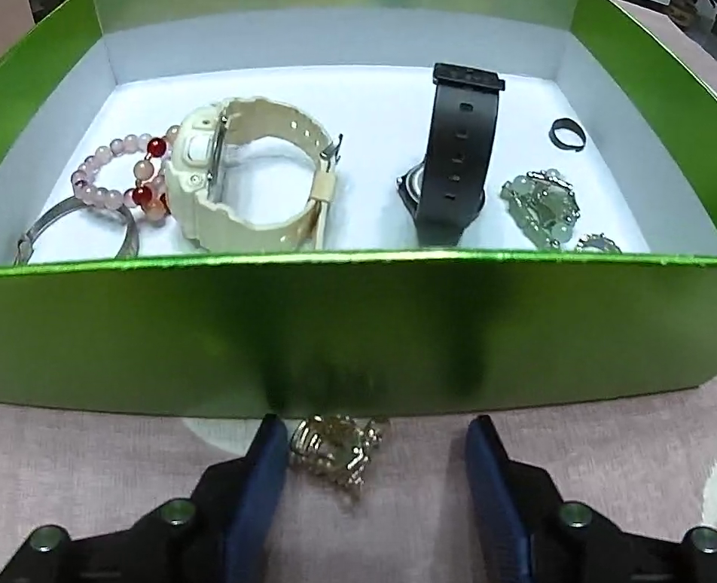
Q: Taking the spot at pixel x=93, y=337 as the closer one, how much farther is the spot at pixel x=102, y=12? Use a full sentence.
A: Depth-wise, the spot at pixel x=102, y=12 exceeds the spot at pixel x=93, y=337 by 4.3 inches.
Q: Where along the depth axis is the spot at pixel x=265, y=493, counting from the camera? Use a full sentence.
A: Looking through the camera, the spot at pixel x=265, y=493 is about 3.8 inches away.
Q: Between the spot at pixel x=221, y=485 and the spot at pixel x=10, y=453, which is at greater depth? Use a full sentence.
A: Comparing the spot at pixel x=221, y=485 with the spot at pixel x=10, y=453, the object at greater depth is the spot at pixel x=10, y=453.
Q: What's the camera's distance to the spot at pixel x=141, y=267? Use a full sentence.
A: The spot at pixel x=141, y=267 appears at a camera distance of 2.7 inches.
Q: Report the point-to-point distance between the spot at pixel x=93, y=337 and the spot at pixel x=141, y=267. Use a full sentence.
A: The distance from the spot at pixel x=93, y=337 to the spot at pixel x=141, y=267 is 1.3 inches.
